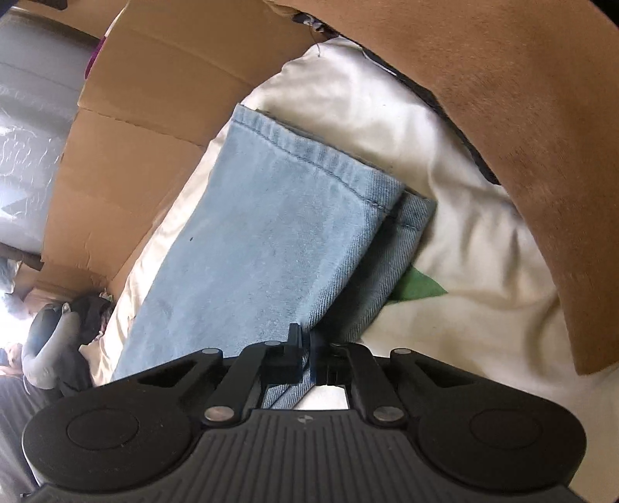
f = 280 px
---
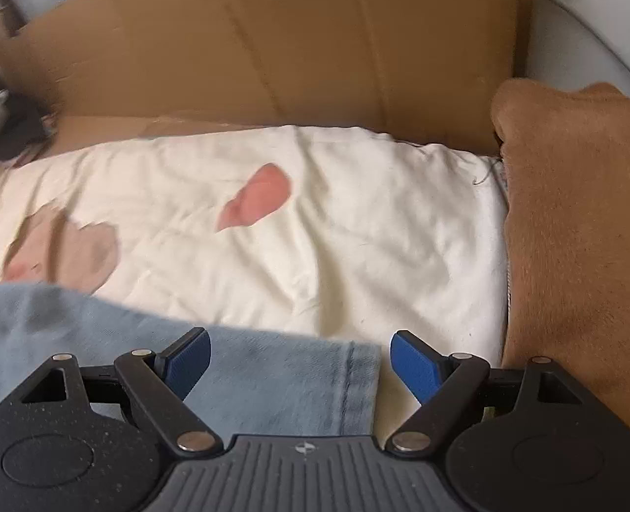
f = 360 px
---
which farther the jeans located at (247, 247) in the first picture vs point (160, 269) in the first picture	point (160, 269) in the first picture
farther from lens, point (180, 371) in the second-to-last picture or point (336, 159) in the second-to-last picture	point (336, 159) in the second-to-last picture
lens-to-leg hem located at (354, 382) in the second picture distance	7.8in
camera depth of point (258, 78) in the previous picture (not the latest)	12.2in
